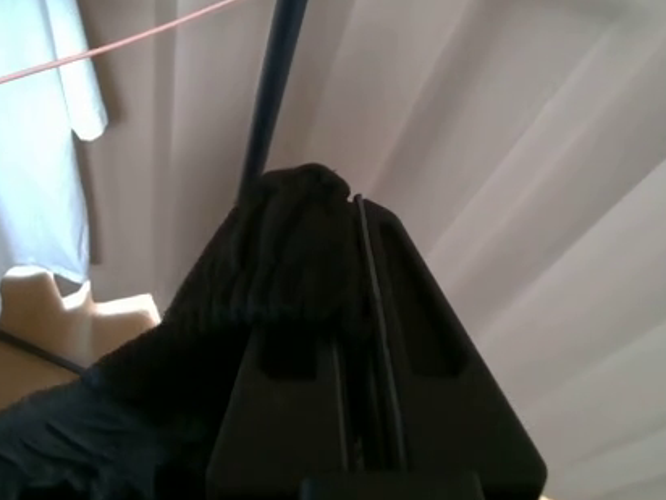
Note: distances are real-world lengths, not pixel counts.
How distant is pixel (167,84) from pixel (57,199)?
26.9 cm

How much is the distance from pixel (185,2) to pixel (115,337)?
91.5 cm

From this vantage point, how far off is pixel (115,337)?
127.7 cm

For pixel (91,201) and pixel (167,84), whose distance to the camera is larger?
Pixel (91,201)

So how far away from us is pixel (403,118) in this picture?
73.5 cm

